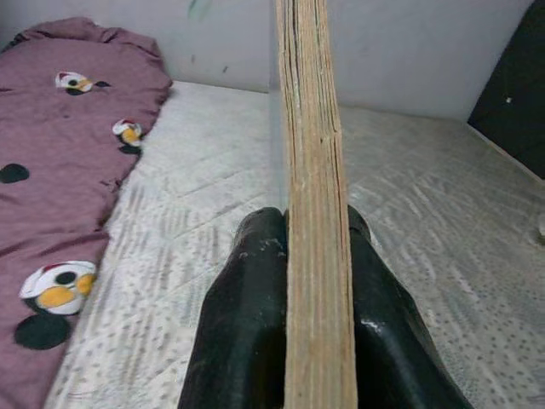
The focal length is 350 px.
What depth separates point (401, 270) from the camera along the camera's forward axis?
0.640m

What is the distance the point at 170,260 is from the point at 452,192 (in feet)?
2.474

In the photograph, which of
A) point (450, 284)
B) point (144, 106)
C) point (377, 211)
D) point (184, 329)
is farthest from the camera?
point (144, 106)

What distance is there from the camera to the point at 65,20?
1.094 metres

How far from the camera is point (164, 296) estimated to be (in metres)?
0.506

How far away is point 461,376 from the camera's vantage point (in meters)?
0.482

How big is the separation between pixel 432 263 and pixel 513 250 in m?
0.242

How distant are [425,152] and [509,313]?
0.628 metres

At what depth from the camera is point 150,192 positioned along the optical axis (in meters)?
0.697

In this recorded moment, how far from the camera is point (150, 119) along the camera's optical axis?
3.039 ft

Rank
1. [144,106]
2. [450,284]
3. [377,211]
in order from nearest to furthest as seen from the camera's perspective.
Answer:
1. [450,284]
2. [377,211]
3. [144,106]

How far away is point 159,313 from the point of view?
48.2 cm

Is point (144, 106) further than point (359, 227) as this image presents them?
Yes

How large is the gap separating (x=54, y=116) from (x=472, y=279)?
98.3 centimetres

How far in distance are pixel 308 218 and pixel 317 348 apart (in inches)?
0.95

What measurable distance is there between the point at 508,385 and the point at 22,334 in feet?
2.094

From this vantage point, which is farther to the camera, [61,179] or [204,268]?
[61,179]

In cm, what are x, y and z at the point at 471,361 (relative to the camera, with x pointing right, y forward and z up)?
(28.9, 50.4, -23.2)

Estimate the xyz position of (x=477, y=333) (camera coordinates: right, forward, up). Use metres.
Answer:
(0.325, 0.550, -0.208)

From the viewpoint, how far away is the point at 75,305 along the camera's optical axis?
0.457 metres

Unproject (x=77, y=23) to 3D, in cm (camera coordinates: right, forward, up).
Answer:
(-62.2, 108.9, 56.9)

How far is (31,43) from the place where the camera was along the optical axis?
3.384ft

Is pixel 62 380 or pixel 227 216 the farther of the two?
pixel 227 216
